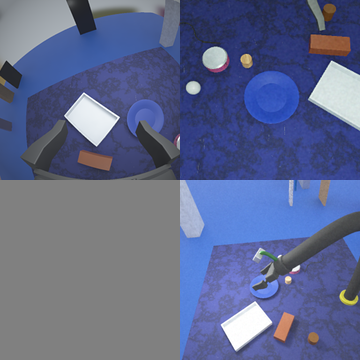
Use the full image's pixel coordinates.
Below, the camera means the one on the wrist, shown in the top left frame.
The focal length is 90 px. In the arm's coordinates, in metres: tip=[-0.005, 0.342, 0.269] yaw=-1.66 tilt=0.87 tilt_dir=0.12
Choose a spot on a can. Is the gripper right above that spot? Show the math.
Can: pixel (179, 140)
Going straight down, the gripper lands at: (112, 132)
Gap right in the picture ≈ 0.294 m
Gap up in the picture ≈ -0.087 m
Picture right, in the arm's axes = (cos(yaw), sin(yaw)) = (cos(-1.66), sin(-1.66)) = (-0.089, -0.996)
Picture up, in the arm's axes = (-sin(yaw), cos(yaw)) = (0.996, -0.089)
Move = gap right × picture right + gap up × picture up = 0.294 × (-0.089, -0.996) + (-0.087) × (0.996, -0.089) = (-0.113, -0.285) m
Target = tip + move = (-0.005, 0.342) + (-0.113, -0.285) = (-0.118, 0.057) m
Length of the move = √((-0.113)² + (-0.285)²) = 0.307 m
Lined up (within 0.02 m)? 0.307 ≥ 0.02, so no
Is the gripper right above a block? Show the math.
Block: pixel (95, 160)
Going straight down, the gripper lands at: (112, 132)
Gap right in the picture ≈ -0.065 m
Gap up in the picture ≈ -0.116 m
Picture right, in the arm's axes = (cos(yaw), sin(yaw)) = (cos(-1.66), sin(-1.66)) = (-0.089, -0.996)
Picture up, in the arm's axes = (-sin(yaw), cos(yaw)) = (0.996, -0.089)
Move = gap right × picture right + gap up × picture up = -0.065 × (-0.089, -0.996) + (-0.116) × (0.996, -0.089) = (-0.110, 0.075) m
Target = tip + move = (-0.005, 0.342) + (-0.110, 0.075) = (-0.115, 0.417) m
Length of the move = √((-0.110)² + 0.075²) = 0.133 m
Lined up (within 0.02 m)? 0.133 ≥ 0.02, so no
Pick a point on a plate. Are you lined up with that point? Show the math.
Plate: pixel (145, 113)
Going straight down, the gripper lands at: (112, 132)
Gap right in the picture ≈ 0.153 m
Gap up in the picture ≈ 0.068 m
Picture right, in the arm's axes = (cos(yaw), sin(yaw)) = (cos(-1.66), sin(-1.66)) = (-0.089, -0.996)
Picture up, in the arm's axes = (-sin(yaw), cos(yaw)) = (0.996, -0.089)
Move = gap right × picture right + gap up × picture up = 0.153 × (-0.089, -0.996) + 0.068 × (0.996, -0.089) = (0.054, -0.158) m
Target = tip + move = (-0.005, 0.342) + (0.054, -0.158) = (0.049, 0.184) m
Length of the move = √(0.054² + (-0.158)²) = 0.167 m
Lined up (within 0.02 m)? 0.167 ≥ 0.02, so no
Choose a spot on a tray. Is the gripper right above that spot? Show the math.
Tray: pixel (91, 119)
Going straight down, the gripper lands at: (112, 132)
Gap right in the picture ≈ -0.094 m
Gap up in the picture ≈ 0.062 m
Picture right, in the arm's axes = (cos(yaw), sin(yaw)) = (cos(-1.66), sin(-1.66)) = (-0.089, -0.996)
Picture up, in the arm's axes = (-sin(yaw), cos(yaw)) = (0.996, -0.089)
Move = gap right × picture right + gap up × picture up = -0.094 × (-0.089, -0.996) + 0.062 × (0.996, -0.089) = (0.070, 0.088) m
Target = tip + move = (-0.005, 0.342) + (0.070, 0.088) = (0.065, 0.430) m
Length of the move = √(0.070² + 0.088²) = 0.112 m
Lined up (within 0.02 m)? 0.112 ≥ 0.02, so no
